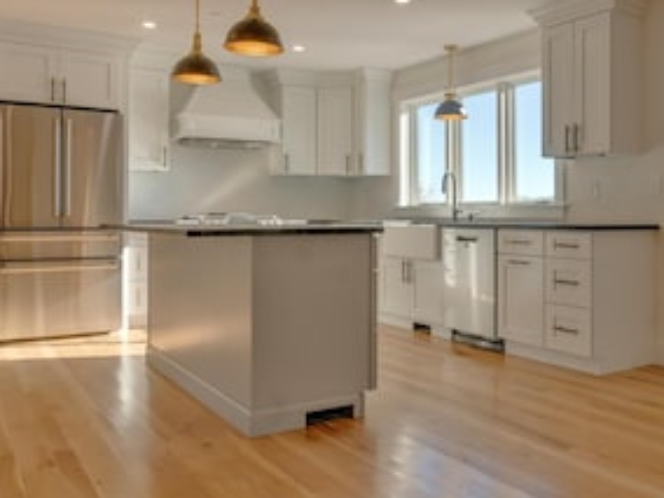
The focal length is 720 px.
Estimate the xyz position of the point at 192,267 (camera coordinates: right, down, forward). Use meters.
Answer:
(-0.73, 0.10, 3.94)

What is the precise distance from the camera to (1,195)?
551cm

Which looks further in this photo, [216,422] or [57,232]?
[57,232]

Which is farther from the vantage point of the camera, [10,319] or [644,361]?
[10,319]

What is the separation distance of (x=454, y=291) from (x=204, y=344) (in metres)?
2.21

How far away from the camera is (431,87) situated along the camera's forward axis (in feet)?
21.8

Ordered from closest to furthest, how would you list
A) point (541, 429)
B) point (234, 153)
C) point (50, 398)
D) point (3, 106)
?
point (541, 429), point (50, 398), point (3, 106), point (234, 153)

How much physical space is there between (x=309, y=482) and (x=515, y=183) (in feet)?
12.7

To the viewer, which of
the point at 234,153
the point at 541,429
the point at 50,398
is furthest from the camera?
the point at 234,153

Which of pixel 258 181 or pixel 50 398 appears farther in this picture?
pixel 258 181

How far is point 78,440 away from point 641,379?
118 inches

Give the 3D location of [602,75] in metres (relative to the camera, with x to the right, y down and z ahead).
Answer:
(1.74, -1.12, 4.43)

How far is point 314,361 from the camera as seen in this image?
11.0 ft

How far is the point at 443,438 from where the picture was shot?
10.0ft

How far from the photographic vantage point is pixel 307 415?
3356 millimetres

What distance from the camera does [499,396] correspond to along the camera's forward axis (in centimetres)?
373

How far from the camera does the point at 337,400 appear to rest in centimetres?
340

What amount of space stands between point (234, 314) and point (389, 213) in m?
4.06

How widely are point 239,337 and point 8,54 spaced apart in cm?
356

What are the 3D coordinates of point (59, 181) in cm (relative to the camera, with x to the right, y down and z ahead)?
(-203, -52, 566)

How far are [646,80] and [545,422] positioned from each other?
8.27 feet

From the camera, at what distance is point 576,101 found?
4633 mm

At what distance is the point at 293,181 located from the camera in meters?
7.49
